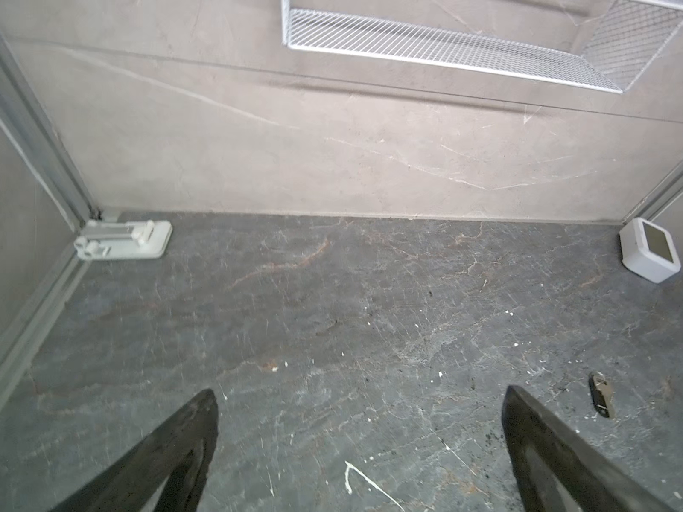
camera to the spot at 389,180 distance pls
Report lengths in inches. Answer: 21.4 inches
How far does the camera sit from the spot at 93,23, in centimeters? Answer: 35.8 centimeters
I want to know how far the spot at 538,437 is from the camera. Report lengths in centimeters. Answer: 7.5 centimeters
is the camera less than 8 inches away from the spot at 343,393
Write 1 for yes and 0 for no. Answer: 0
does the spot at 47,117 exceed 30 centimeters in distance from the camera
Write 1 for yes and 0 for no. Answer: 1
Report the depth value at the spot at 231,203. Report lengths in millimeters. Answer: 545 millimeters
